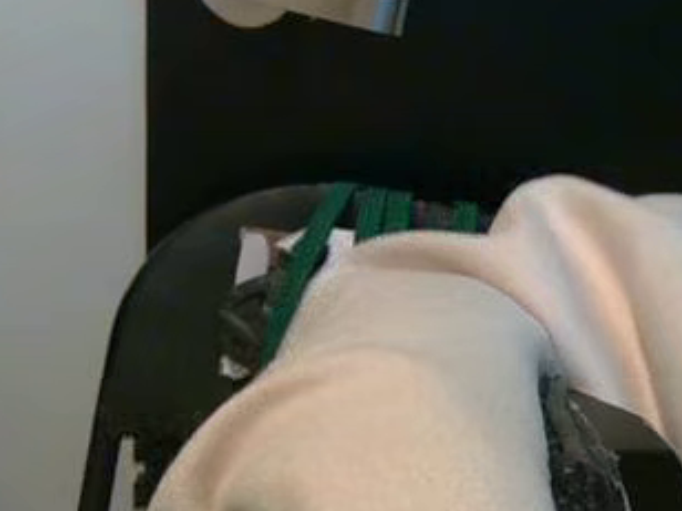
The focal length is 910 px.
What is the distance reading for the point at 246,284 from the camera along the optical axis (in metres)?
0.576

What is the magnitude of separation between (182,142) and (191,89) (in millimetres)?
38

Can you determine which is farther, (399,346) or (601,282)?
(601,282)

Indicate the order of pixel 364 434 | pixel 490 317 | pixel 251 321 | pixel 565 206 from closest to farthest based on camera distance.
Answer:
pixel 364 434 → pixel 490 317 → pixel 565 206 → pixel 251 321

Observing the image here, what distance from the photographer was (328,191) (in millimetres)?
606

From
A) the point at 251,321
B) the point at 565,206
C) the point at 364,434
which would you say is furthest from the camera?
the point at 251,321

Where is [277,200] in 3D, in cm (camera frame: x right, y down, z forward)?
(-4.1, -3.5, 60.7)

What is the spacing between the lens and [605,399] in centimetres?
10.3

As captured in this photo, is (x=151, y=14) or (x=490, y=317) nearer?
(x=490, y=317)

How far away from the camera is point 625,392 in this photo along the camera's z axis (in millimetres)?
105

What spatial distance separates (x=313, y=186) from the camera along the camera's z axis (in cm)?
61.1

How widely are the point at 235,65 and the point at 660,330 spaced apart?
54.0cm

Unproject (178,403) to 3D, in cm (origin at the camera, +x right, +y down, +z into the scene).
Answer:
(-10.8, 10.0, 60.3)

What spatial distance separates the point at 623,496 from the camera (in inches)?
2.69

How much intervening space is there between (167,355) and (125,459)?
8.6 centimetres

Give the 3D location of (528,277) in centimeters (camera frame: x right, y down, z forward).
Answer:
(2.4, 0.3, 11.2)

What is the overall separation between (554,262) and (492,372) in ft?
0.147

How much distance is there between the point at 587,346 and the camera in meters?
0.106

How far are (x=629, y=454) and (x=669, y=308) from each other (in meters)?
0.038

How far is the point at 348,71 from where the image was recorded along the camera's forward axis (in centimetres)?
61.3

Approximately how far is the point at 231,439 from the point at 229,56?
0.557 m

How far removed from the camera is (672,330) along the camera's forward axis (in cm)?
10.4

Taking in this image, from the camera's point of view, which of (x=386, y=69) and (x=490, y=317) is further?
(x=386, y=69)
